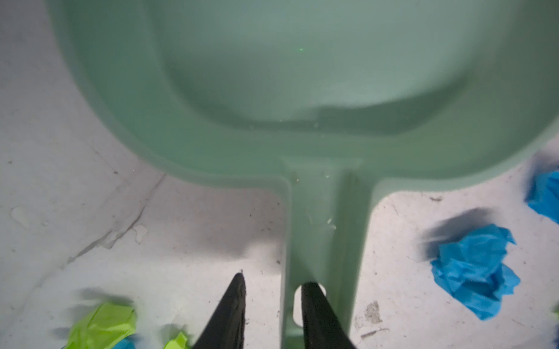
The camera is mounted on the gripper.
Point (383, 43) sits 75 mm from the camera.
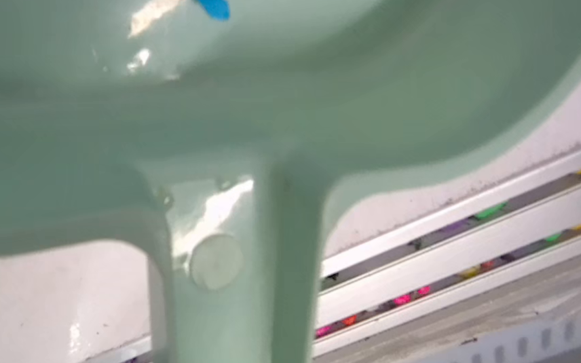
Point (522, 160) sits 182 mm from the camera.
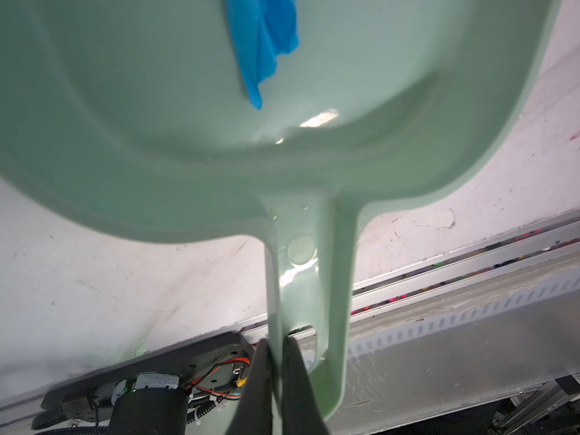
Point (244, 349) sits 210 mm from the camera.
